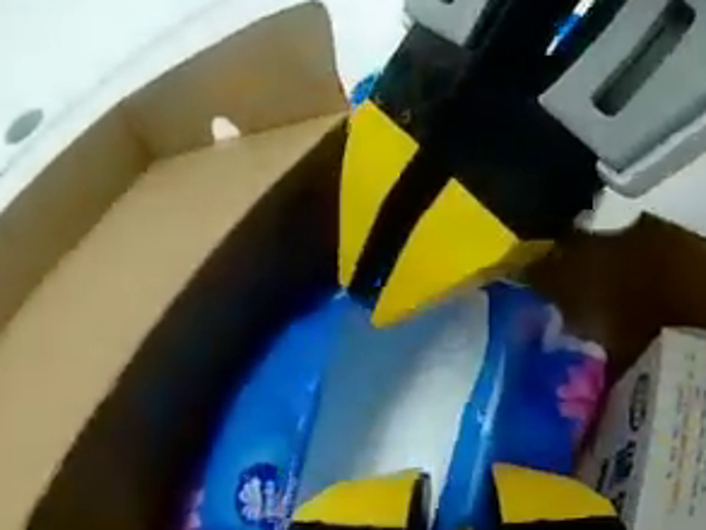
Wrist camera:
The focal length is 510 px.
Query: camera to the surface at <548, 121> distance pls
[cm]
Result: About 8.8 centimeters.
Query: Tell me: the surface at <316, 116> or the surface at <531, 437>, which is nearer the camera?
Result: The surface at <531, 437>, I think.
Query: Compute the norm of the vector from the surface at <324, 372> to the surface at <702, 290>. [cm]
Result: I'd say 10.8 centimeters.
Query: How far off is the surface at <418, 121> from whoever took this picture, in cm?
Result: Approximately 10.6 centimeters.
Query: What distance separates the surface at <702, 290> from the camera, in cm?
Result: Around 11.8 centimeters.
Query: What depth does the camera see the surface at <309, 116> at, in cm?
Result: About 16.5 centimeters.
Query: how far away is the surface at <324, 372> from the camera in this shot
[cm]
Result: Looks like 13.4 centimeters.
